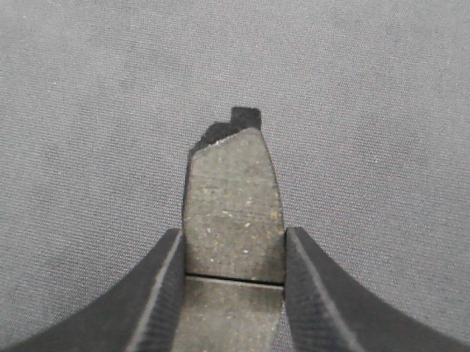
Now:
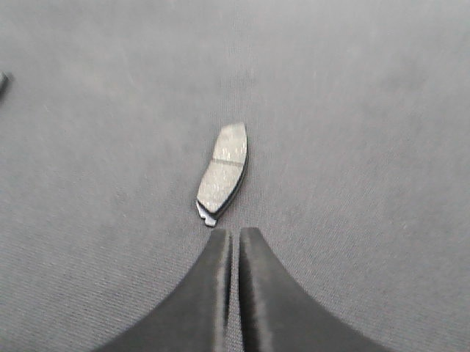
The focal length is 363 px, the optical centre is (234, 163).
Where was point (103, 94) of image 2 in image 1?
[15, 21]
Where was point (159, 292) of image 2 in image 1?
[109, 257]
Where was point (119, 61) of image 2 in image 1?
out of view
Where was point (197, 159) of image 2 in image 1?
[139, 97]
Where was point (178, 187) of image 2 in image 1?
[118, 134]
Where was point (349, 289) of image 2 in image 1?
[315, 235]
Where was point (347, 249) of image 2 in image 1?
[313, 192]
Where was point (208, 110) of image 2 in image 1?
[147, 32]
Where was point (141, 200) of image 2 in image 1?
[77, 153]
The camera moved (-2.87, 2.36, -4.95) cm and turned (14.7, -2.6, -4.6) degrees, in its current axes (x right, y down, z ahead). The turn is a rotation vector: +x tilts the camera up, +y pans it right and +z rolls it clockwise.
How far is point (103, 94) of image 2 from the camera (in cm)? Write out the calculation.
Match in image 1: (15, 21)
Lens distortion: small
Without the rotation = (15, 21) rotated by (-14.7, 2.6, 4.6) degrees = (58, 108)
Shift in x = 58 − 103 = -45 px
Pixels from centre = 58 − 234 = -176 px
Depth = (focal length × move right − pixels from centre × move ahead) ÷ shift = (363 × (-2.87) − (-176) × (-4.95)) ÷ (-45) = (-1041.81 − 871.2) ÷ (-45) = -1913.01 ÷ (-45) = 42.5 cm
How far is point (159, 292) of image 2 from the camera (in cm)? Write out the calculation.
Match in image 1: (109, 257)
Lens distortion: small
Without the rotation = (109, 257) rotated by (-14.7, 2.6, 4.6) degrees = (104, 352)
Shift in y = 352 − 292 = 60 px
Pixels from centre = 352 − 163 = 189 px
Depth = (focal length × move down − pixels from centre × move ahead) ÷ shift = (363 × 2.36 − 189 × (-4.95)) ÷ 60 = (856.68 − (-935.55)) ÷ 60 = 1792.23 ÷ 60 = 29.9 cm
